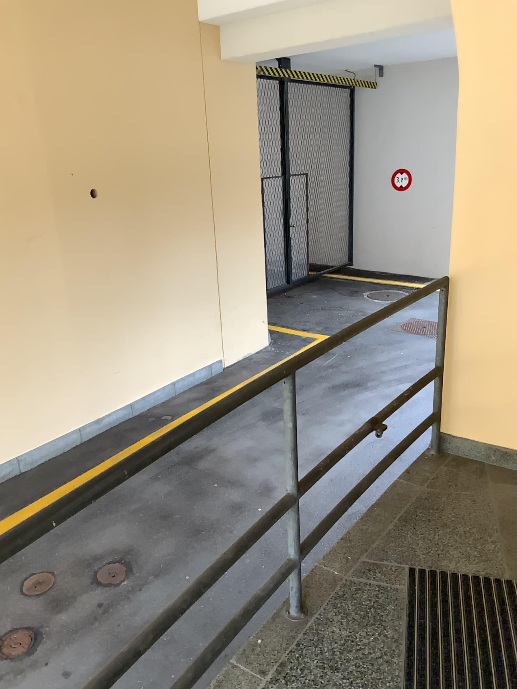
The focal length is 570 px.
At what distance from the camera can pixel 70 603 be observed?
10.9 ft

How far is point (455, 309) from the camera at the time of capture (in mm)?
2793

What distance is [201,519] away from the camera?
4008mm

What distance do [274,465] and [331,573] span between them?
99.1 inches

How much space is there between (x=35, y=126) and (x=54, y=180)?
0.42m

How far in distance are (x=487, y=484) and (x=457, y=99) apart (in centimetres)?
177

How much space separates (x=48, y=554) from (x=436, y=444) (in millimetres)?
2585

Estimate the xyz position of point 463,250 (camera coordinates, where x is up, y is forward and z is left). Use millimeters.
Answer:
(410, 2711, -974)

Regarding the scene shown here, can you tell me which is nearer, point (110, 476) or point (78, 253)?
point (110, 476)

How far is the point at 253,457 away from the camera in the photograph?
15.8ft

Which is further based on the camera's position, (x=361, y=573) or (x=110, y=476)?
(x=361, y=573)

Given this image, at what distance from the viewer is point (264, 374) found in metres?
1.65

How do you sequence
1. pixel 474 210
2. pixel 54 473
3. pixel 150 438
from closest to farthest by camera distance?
pixel 150 438 → pixel 474 210 → pixel 54 473

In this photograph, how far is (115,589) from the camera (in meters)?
3.41

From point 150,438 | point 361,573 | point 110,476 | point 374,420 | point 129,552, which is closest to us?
point 110,476

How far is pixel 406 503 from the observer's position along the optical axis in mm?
2605

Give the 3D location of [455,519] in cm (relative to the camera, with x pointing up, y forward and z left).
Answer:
(-78, 246, -85)

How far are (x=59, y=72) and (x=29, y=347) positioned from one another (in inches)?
86.4

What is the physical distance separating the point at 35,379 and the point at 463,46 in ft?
12.9

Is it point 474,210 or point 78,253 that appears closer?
point 474,210

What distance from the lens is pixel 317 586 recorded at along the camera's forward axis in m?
2.10

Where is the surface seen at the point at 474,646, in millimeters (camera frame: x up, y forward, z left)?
(-988, 1831, -692)

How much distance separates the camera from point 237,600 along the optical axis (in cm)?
294
